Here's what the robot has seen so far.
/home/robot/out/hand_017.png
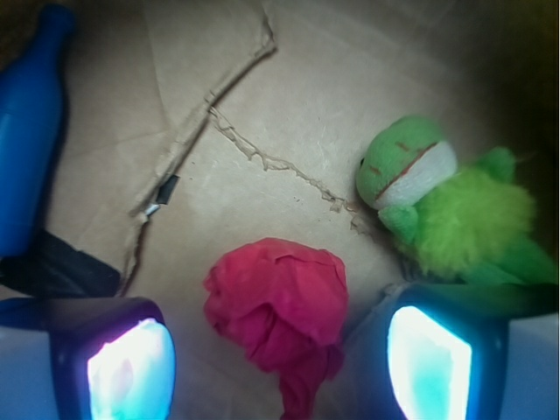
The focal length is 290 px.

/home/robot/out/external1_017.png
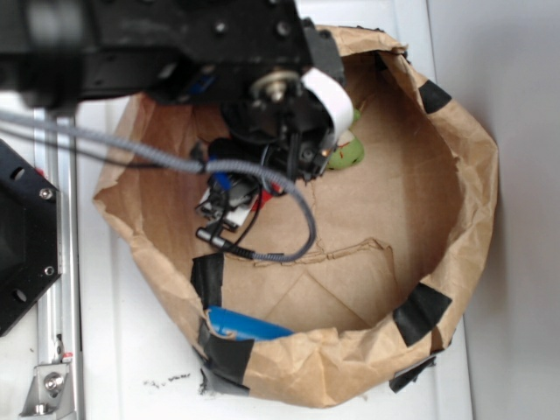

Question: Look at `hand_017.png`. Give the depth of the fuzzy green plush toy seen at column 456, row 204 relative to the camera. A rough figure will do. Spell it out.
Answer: three inches

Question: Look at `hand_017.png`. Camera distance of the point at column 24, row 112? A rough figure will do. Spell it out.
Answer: four inches

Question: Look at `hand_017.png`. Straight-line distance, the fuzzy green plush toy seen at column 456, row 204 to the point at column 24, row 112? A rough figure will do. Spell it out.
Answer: six inches

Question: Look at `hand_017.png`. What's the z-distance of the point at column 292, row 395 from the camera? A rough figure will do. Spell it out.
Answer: four inches

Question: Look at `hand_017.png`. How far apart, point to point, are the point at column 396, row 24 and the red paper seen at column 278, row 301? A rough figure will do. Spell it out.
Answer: five inches

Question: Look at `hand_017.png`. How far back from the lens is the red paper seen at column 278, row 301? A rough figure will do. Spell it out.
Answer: three inches

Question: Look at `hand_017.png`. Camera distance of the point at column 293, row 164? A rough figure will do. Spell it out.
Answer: five inches

